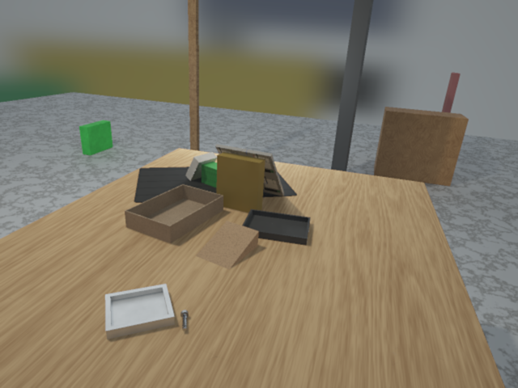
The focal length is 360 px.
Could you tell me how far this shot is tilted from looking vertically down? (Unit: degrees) roughly 68°
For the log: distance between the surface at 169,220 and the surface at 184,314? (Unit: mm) roughly 311 millimeters
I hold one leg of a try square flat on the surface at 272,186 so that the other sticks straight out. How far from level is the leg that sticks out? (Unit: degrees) roughly 40°
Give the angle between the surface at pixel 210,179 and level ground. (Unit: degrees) roughly 90°
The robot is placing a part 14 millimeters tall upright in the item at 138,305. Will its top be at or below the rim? no
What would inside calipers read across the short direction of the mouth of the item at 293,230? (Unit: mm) roughly 93 millimeters
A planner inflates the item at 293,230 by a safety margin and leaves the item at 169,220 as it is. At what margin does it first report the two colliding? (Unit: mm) roughly 67 millimeters
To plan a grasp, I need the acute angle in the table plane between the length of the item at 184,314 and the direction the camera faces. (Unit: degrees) roughly 12°
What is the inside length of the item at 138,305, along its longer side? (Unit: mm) roughly 75 millimeters
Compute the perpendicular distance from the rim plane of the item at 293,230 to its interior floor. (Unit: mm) roughly 12 millimeters
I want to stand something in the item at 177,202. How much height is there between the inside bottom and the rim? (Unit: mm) roughly 36 millimeters
